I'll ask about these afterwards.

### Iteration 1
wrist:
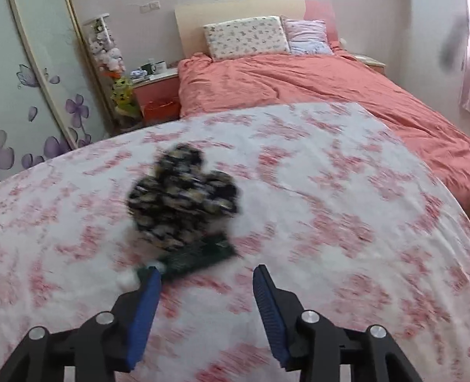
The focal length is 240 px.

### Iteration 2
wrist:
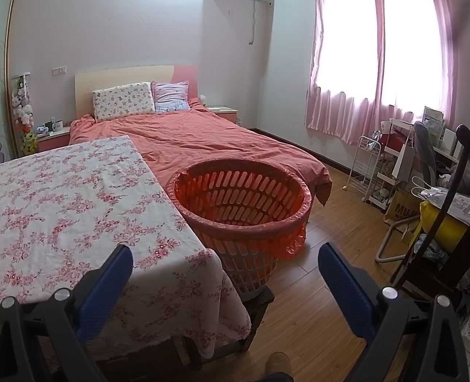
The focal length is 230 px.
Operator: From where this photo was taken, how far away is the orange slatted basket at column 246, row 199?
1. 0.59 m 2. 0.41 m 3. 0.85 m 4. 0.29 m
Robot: 1
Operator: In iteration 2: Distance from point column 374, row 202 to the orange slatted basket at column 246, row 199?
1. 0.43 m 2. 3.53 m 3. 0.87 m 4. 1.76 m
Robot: 4
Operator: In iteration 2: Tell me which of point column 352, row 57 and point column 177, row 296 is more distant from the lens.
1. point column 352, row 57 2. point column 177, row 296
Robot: 1
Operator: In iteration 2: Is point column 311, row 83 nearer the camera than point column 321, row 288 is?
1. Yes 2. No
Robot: 2
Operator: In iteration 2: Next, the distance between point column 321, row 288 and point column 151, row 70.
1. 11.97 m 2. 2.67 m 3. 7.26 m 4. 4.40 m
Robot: 2
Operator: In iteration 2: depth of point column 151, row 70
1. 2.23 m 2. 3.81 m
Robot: 1
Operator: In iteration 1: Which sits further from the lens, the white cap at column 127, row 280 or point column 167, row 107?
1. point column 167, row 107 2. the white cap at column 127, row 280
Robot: 1
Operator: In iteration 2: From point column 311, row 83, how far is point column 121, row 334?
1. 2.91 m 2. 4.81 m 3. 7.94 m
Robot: 1
